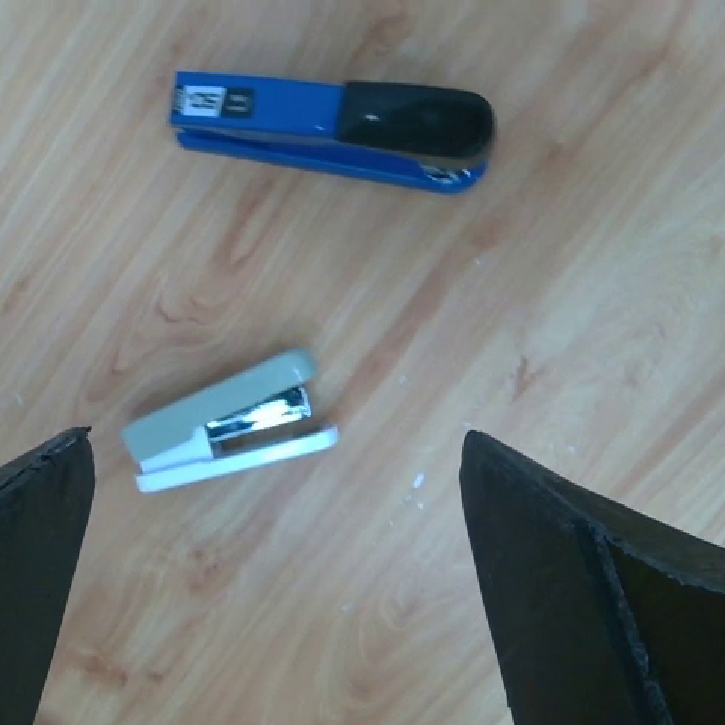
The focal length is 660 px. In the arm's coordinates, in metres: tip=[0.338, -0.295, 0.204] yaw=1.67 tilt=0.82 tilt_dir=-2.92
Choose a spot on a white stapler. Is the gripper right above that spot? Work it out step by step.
White stapler: pixel (186, 452)
Going straight down, the gripper lands at: (324, 373)
Error right in the image ≈ -0.067 m
Error up in the image ≈ -0.039 m
Image right, in the arm's axes = (cos(yaw), sin(yaw)) = (cos(1.67), sin(1.67)) = (-0.099, 0.995)
Image up, in the arm's axes = (-sin(yaw), cos(yaw)) = (-0.995, -0.099)
Move = error right × image right + error up × image up = -0.067 × (-0.099, 0.995) + (-0.039) × (-0.995, -0.099) = (0.045, -0.063) m
New position = tip + move = (0.338, -0.295) + (0.045, -0.063) = (0.383, -0.358) m
Distance to move = √(0.045² + (-0.063)²) = 0.077 m
Lined up (within 0.02 m)? 0.077 ≥ 0.02, so no
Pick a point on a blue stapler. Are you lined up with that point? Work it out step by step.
Blue stapler: pixel (399, 135)
Going straight down, the gripper lands at: (324, 373)
Error right in the image ≈ 0.032 m
Error up in the image ≈ 0.104 m
Image right, in the arm's axes = (cos(yaw), sin(yaw)) = (cos(1.67), sin(1.67)) = (-0.099, 0.995)
Image up, in the arm's axes = (-sin(yaw), cos(yaw)) = (-0.995, -0.099)
Move = error right × image right + error up × image up = 0.032 × (-0.099, 0.995) + 0.104 × (-0.995, -0.099) = (-0.107, 0.022) m
New position = tip + move = (0.338, -0.295) + (-0.107, 0.022) = (0.231, -0.273) m
Distance to move = √((-0.107)² + 0.022²) = 0.109 m
Lined up (within 0.02 m)? 0.109 ≥ 0.02, so no
